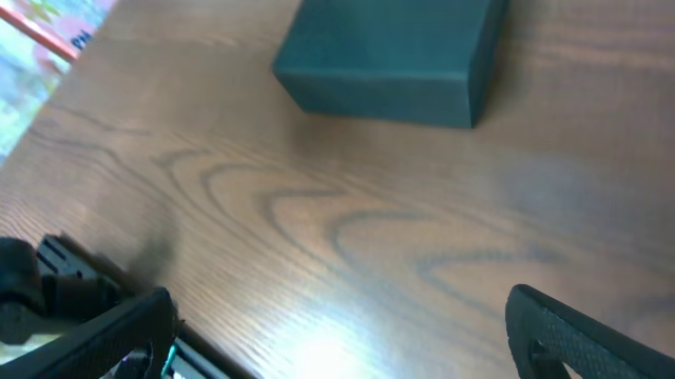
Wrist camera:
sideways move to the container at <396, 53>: right 5.2 cm
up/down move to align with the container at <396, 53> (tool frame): up 5.5 cm
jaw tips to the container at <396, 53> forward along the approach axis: 24.9 cm
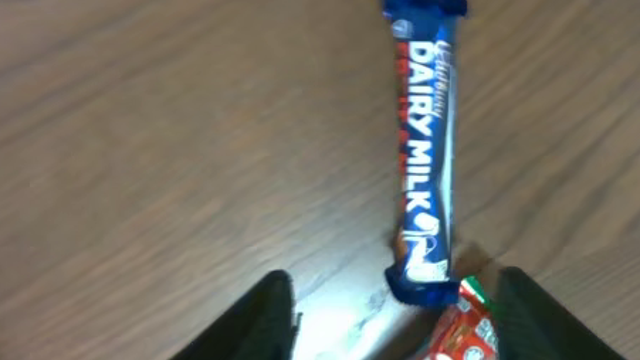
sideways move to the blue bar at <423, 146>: right 1.5 cm
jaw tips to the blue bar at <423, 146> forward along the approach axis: 11.5 cm
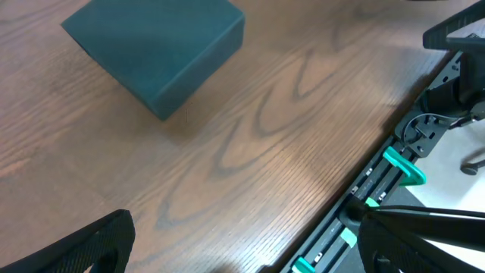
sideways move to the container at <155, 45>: left 12.7 cm
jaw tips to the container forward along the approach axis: 30.2 cm
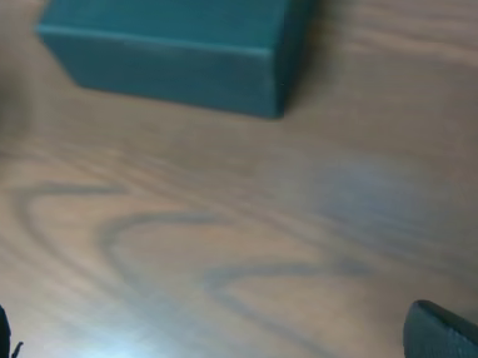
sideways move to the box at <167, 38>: left 2.5 cm
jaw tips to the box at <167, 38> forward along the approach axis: 23.5 cm
